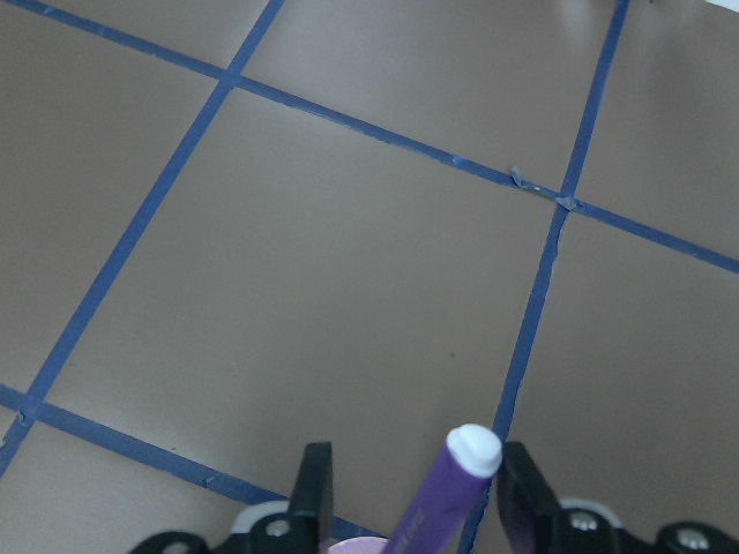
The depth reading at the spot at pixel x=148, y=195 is 13 in.
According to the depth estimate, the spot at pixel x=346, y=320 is 13 in from the camera.
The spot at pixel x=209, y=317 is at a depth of 13 in.
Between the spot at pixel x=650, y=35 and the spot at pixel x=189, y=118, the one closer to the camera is the spot at pixel x=189, y=118.
